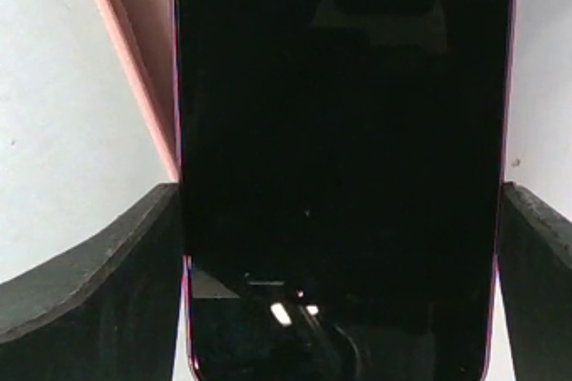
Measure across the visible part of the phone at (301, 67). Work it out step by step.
True size ≈ 6.9 cm
Edges: (177, 66), (507, 69)
Apparent size = √((507 − 177)² + (69 − 66)²) = 330 px
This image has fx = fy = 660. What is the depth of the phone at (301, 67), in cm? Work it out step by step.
Distance from the camera = focal length × true size ÷ apparent size = 660 × 6.9 ÷ 330 = 13.8 cm
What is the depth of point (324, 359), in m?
0.152
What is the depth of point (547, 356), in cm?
10.5
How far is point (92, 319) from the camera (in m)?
0.084
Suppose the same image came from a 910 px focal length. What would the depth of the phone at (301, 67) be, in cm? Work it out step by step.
Distance from the camera = focal length × true size ÷ apparent size = 910 × 6.9 ÷ 330 = 19.0 cm
